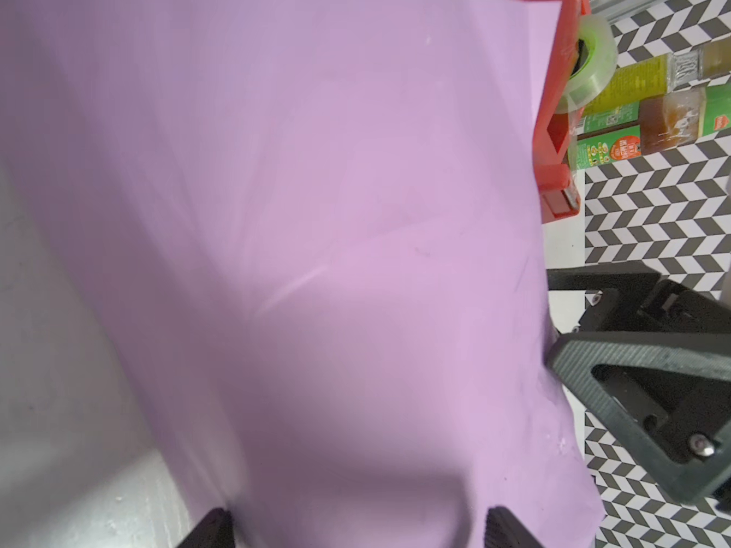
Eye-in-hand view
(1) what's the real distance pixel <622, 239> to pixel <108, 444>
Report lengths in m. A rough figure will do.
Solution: 0.76 m
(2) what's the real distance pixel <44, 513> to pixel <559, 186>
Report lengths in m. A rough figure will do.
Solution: 0.28 m
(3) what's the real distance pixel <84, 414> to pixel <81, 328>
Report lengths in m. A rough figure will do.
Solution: 0.02 m
